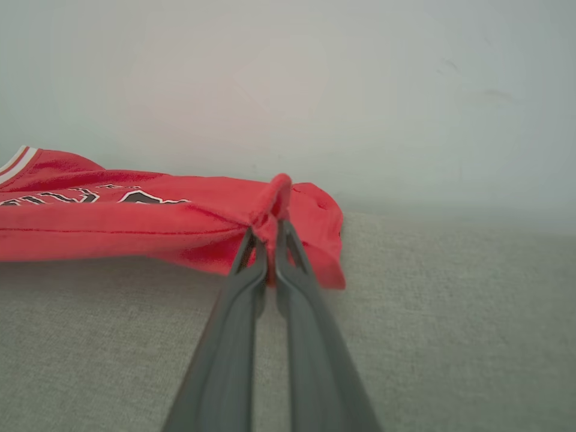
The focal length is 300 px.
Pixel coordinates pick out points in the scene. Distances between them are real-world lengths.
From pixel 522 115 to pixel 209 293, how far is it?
1.237ft

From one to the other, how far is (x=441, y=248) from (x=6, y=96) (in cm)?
60.1

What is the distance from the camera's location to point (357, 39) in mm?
301

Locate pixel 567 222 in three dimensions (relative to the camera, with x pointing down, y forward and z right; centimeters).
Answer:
(0.9, 41.2, 38.6)

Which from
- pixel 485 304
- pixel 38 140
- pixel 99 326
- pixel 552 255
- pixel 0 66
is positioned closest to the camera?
pixel 99 326

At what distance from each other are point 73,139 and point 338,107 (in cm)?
40.0

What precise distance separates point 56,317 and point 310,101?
1.051 feet

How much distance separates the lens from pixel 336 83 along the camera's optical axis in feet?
1.087

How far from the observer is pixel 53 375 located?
0.157m

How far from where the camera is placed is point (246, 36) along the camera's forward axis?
309 millimetres

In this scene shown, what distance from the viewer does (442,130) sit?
353mm

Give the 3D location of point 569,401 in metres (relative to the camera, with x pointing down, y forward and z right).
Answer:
(0.105, 0.164, 0.158)

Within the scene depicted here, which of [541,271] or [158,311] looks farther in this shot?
[541,271]

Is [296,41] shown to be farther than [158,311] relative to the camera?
Yes

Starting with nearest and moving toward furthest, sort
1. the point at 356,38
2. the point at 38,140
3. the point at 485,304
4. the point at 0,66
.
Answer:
the point at 485,304
the point at 356,38
the point at 0,66
the point at 38,140

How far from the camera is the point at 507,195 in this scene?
0.397 m

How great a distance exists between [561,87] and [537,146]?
0.221 ft

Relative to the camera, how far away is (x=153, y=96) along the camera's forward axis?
0.365 metres

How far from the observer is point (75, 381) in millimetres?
156

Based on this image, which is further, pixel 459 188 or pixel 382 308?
pixel 459 188

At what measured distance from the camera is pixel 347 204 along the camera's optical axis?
44.2cm

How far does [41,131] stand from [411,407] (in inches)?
22.60

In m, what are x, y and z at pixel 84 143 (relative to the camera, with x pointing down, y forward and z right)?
(-0.113, 0.427, -0.314)
